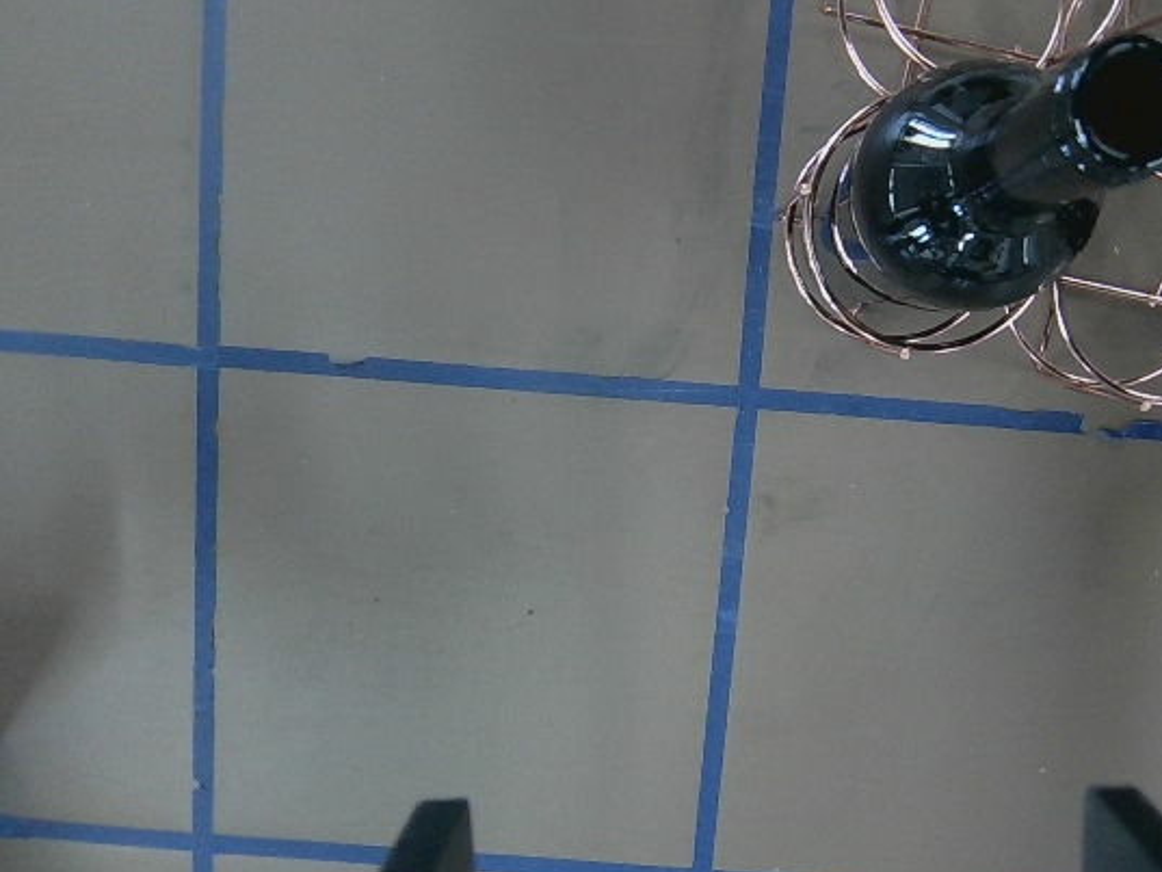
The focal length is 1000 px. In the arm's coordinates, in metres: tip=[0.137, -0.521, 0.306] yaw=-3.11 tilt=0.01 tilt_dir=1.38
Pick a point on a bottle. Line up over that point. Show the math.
Bottle: pixel (983, 165)
Where the gripper would land: (726, 507)
Offset right in the image: about 0.063 m
Offset up in the image: about 0.119 m
Image right, in the arm's axes = (cos(yaw), sin(yaw)) = (cos(-3.11), sin(-3.11)) = (-1.000, -0.032)
Image up, in the arm's axes = (-sin(yaw), cos(yaw)) = (0.032, -1.000)
Move = offset right * image right + offset up * image up = 0.063 * (-1.000, -0.032) + 0.119 * (0.032, -1.000) = (-0.059, -0.121) m
Target = tip + move = (0.137, -0.521) + (-0.059, -0.121) = (0.078, -0.642) m
Distance to move = sqrt((-0.059)^2 + (-0.121)^2) = 0.135 m
Lined up already (within 0.02 m)? 0.135 >= 0.02, so no
